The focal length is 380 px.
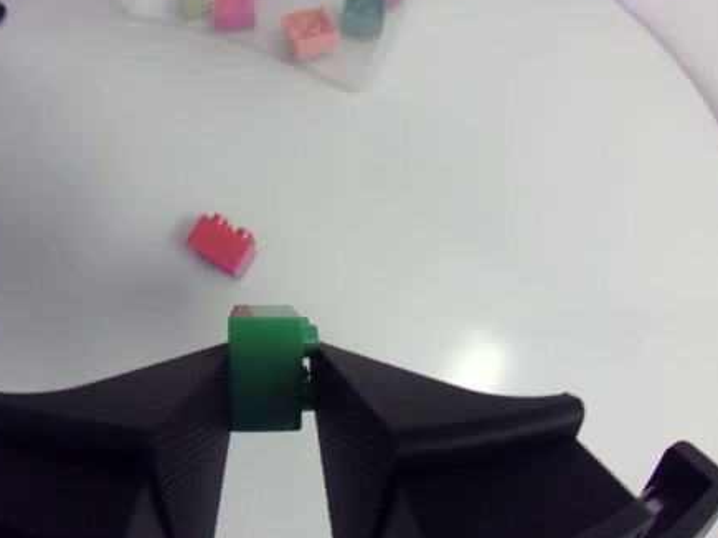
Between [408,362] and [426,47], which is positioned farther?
[426,47]

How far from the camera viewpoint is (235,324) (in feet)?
0.281

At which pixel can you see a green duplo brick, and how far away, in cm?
[266, 352], 8.8 cm

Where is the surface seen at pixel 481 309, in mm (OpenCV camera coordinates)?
(80, 26, 234)

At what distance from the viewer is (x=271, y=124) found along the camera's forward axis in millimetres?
229

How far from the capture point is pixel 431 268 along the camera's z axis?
232mm

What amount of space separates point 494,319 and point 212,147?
215 millimetres

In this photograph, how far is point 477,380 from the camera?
0.227m

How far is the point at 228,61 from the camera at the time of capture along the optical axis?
9.15 inches

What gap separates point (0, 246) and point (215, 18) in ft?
0.798

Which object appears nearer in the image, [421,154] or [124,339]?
[124,339]

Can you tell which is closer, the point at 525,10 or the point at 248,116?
the point at 248,116

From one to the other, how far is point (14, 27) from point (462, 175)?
46.9 centimetres

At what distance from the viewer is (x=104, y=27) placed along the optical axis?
0.221 meters

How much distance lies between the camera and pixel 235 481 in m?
0.193

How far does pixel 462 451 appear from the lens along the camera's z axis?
44 millimetres

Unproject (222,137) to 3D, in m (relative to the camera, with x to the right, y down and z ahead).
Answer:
(-0.087, -0.086, 0.223)

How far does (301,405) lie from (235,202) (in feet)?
0.523
